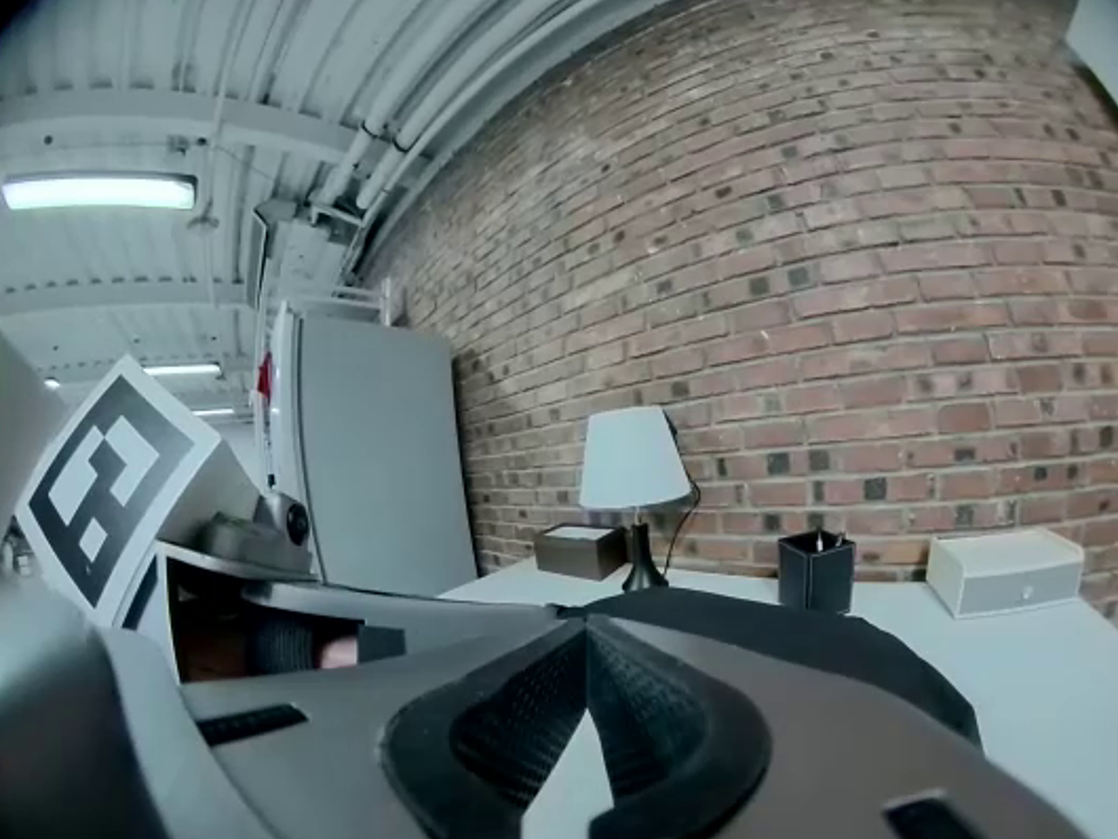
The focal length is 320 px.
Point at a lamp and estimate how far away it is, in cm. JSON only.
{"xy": [633, 466], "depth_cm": 54.1}
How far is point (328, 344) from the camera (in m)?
0.73
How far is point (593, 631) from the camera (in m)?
0.10
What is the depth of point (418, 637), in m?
0.08
